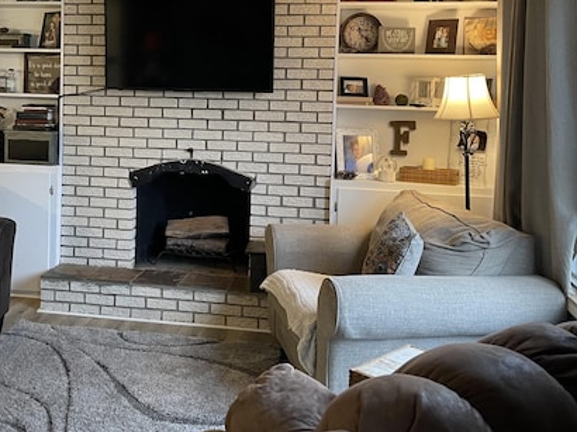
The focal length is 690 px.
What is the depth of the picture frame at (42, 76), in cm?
473.4
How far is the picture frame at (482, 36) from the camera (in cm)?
414.8
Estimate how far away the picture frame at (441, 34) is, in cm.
420.3
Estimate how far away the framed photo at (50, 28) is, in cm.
468.0
